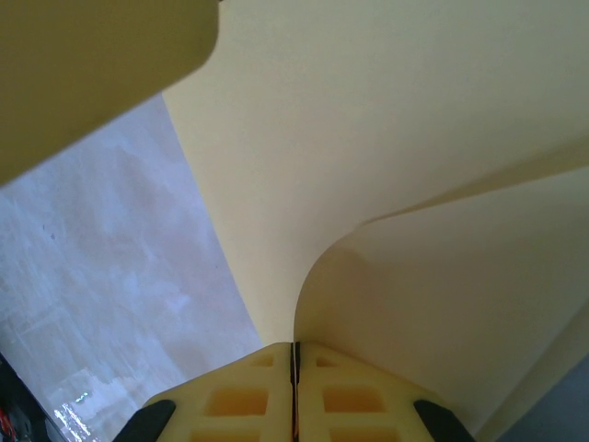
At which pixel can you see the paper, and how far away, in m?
(396, 128), 0.065 m

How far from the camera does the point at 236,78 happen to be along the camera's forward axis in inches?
3.31

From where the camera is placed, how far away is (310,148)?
0.077 m

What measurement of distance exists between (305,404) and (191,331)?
0.072 meters

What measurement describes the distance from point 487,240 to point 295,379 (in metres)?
0.045

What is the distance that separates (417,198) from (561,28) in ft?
0.102

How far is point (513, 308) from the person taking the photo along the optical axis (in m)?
0.061

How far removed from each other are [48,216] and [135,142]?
0.096 m

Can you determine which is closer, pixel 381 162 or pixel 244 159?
pixel 381 162

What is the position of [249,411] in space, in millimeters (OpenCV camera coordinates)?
(-9, 36, 70)

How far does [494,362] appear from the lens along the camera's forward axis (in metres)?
0.065

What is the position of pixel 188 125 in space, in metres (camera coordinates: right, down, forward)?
(-0.029, -0.027, 0.098)

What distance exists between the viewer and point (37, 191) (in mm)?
176

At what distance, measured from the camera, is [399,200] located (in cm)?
6.8

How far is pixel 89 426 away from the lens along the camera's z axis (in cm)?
22.5

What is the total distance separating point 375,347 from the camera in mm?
80

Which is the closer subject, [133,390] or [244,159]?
[244,159]

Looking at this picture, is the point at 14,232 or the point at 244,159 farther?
the point at 14,232
